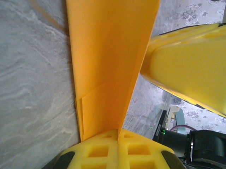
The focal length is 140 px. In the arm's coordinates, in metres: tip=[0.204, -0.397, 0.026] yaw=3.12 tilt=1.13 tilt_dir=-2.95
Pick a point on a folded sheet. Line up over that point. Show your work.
Folded sheet: pixel (106, 60)
Where the gripper would land: (102, 132)
Gap right in the image: about -0.008 m, ignoring height (the point only appears right of the landing spot because of the viewpoint)
Gap up in the image: about 0.052 m
Image right, in the arm's axes = (cos(yaw), sin(yaw)) = (cos(3.12), sin(3.12)) = (-1.000, 0.022)
Image up, in the arm's axes = (-sin(yaw), cos(yaw)) = (-0.022, -1.000)
Move = gap right * image right + gap up * image up = -0.008 * (-1.000, 0.022) + 0.052 * (-0.022, -1.000) = (0.007, -0.052) m
Goal = tip + move = (0.204, -0.397) + (0.007, -0.052) = (0.211, -0.449) m
Length of the move = sqrt(0.007^2 + (-0.052)^2) = 0.052 m
Already lined up (within 0.02 m)? 0.052 >= 0.02, so no
